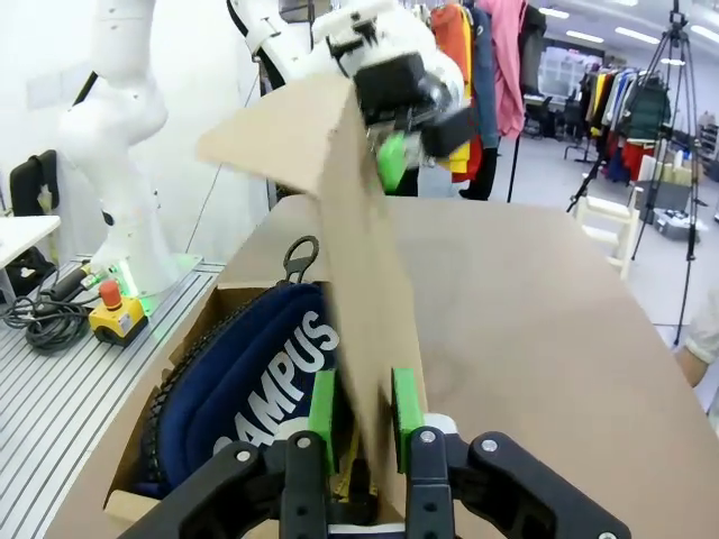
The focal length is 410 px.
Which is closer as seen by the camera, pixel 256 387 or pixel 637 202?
pixel 256 387

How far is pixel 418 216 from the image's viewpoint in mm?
725

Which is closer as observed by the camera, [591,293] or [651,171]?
[591,293]

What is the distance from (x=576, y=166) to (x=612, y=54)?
7.883ft

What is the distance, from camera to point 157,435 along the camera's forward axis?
201mm

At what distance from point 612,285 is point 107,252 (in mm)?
880

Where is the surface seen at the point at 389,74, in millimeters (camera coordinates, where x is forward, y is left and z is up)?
(311, -24, 171)

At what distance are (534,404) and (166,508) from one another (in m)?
0.338

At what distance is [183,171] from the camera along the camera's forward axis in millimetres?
1590

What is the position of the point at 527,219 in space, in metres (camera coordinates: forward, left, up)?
(0.725, -0.318, 0.113)

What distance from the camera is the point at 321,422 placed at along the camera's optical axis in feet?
0.417

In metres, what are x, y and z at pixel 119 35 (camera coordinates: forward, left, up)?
(0.491, 0.391, 0.395)

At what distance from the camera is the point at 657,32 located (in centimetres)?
406.1

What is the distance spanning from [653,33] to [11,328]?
725.3cm

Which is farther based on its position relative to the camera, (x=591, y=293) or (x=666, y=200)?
(x=666, y=200)

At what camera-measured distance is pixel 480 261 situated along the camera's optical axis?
582mm

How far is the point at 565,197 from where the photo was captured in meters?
3.178

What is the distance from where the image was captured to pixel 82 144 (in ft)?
1.646

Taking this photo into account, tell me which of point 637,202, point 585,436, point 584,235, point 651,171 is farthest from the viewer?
point 651,171

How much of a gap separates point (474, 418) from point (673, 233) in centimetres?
353.6

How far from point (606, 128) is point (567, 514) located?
14.096 feet

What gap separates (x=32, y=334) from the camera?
57.4 centimetres

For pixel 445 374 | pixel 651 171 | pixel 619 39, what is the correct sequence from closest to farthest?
pixel 445 374 → pixel 651 171 → pixel 619 39
